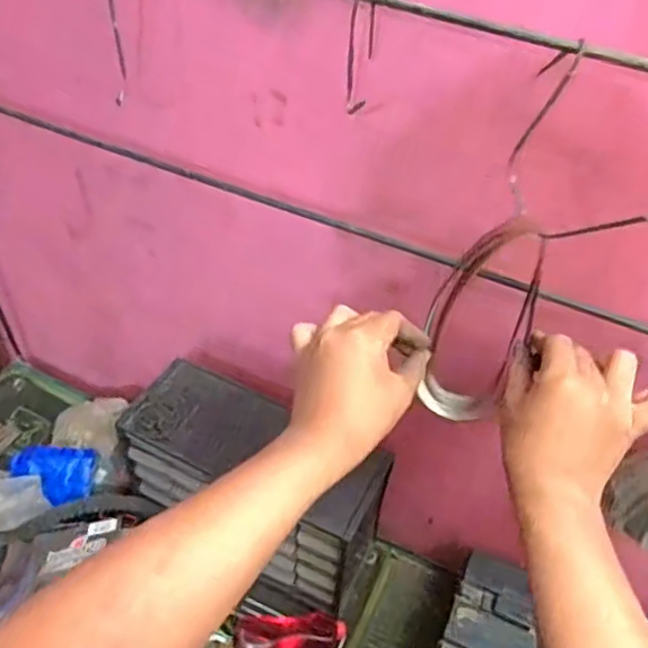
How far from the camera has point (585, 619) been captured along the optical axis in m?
0.383

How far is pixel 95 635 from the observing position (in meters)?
0.340

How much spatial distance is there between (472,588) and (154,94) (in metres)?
0.624

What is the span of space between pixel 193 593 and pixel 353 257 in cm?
34.1

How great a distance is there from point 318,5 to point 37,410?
30.66 inches

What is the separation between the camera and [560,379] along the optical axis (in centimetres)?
44.3

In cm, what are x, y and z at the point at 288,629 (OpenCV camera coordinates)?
(-4.1, 35.5, 77.0)

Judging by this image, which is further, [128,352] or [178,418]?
[128,352]

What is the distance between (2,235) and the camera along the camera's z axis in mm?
897

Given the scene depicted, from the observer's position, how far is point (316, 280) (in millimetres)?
649

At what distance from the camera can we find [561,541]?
0.417 metres

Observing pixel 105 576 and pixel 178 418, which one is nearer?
pixel 105 576

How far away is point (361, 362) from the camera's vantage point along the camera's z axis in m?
0.461

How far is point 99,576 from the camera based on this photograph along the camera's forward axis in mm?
365

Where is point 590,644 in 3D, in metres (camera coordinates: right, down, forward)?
(0.153, 0.183, 0.373)

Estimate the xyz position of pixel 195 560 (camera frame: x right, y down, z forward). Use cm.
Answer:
(-7.2, 13.4, 37.6)

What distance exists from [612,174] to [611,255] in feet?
0.244

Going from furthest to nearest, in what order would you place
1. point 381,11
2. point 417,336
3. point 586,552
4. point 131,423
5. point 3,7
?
point 131,423 > point 3,7 > point 417,336 > point 381,11 > point 586,552

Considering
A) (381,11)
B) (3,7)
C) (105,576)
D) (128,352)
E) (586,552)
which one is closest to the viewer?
(105,576)

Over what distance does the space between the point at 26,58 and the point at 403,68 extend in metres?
0.391

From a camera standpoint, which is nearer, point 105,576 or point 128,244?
point 105,576

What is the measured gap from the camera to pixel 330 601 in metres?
0.776

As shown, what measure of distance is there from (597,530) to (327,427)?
0.634 feet
